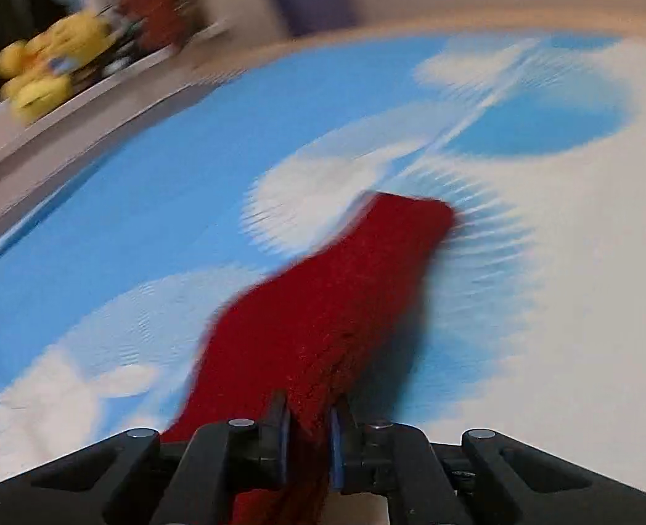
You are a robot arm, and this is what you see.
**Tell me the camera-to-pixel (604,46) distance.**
Approx. 20.0in

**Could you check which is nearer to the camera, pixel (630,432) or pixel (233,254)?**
Pixel (630,432)

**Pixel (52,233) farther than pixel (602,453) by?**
Approx. 18.7in

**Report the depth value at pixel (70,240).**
Approx. 21.9in

